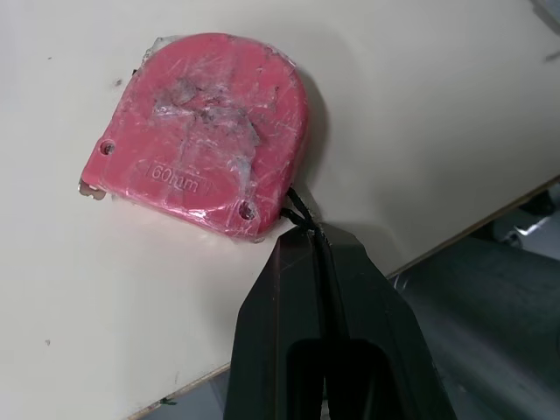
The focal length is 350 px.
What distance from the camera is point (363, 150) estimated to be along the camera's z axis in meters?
0.099

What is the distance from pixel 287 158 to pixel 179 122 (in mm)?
32

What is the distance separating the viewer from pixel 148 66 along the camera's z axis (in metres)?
0.100

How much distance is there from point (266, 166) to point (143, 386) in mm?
70

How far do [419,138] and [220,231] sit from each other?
6.3cm

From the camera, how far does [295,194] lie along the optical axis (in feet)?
0.317

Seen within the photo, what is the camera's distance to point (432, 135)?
0.325 feet

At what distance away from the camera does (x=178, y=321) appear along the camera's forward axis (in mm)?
96

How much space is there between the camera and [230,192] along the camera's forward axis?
9.1cm

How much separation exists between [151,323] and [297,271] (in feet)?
0.169

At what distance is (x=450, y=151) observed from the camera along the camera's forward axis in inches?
3.83

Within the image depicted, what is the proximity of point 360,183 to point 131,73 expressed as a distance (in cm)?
7.7

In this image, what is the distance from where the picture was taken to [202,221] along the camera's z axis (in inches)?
3.58

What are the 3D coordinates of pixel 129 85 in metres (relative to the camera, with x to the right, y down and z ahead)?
(-0.045, -0.036, 0.100)

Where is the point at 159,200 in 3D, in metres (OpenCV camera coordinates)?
(-0.033, -0.002, 0.093)

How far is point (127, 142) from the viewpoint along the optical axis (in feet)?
0.316

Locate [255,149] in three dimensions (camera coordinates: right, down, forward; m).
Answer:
(-0.007, -0.016, 0.093)

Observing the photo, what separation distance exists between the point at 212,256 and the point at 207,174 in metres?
0.023
